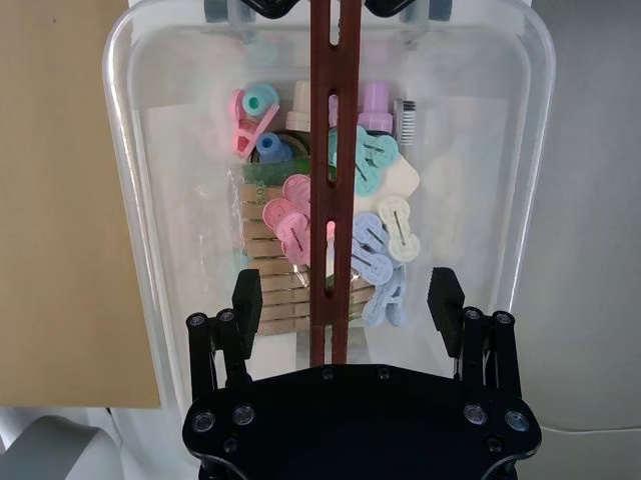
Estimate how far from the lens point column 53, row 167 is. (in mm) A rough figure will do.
It's about 367mm away.
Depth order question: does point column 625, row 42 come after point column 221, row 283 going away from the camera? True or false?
True.
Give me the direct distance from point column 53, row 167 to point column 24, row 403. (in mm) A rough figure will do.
approx 294mm
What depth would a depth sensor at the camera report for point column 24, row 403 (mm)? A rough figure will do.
Somewhere near 460mm.
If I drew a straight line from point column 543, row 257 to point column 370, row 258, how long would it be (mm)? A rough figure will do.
Roughly 865mm in a straight line.
